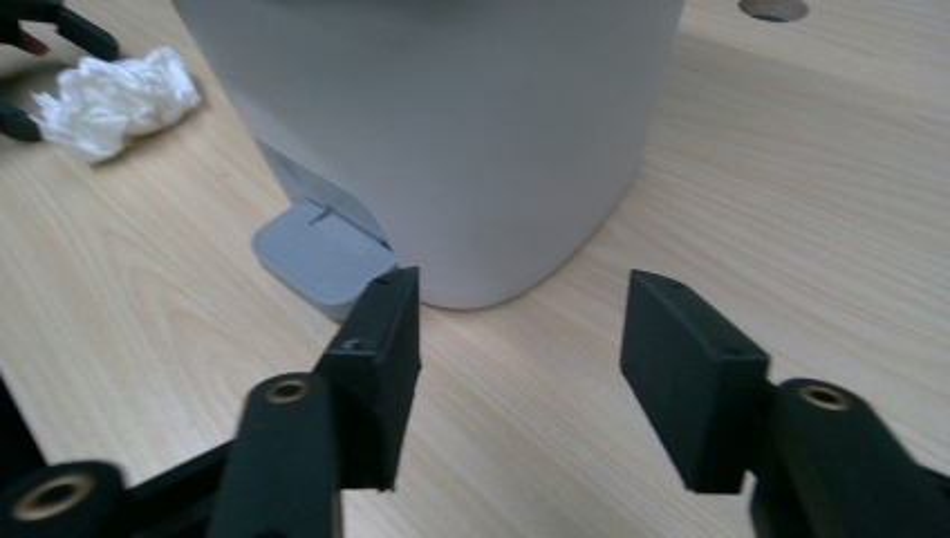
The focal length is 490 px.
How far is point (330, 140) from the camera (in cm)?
15.7
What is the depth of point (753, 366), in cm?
6.9
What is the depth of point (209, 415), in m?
0.204
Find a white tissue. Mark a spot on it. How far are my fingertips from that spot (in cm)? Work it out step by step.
Where the fingertips would meet: pixel (512, 297), depth ≈ 11.2 cm
White tissue: pixel (131, 95), depth ≈ 29.4 cm
Ahead = object depth − fingertip depth = 29.4 − 11.2 = 18.2 cm
Right of the fingertips ≈ -21.7 cm
Down from the fingertips ≈ -11.2 cm
Total distance = √(ahead² + right² + down²) = √(18.2² + (-21.7)² + (-11.2)²) = 30.5 cm
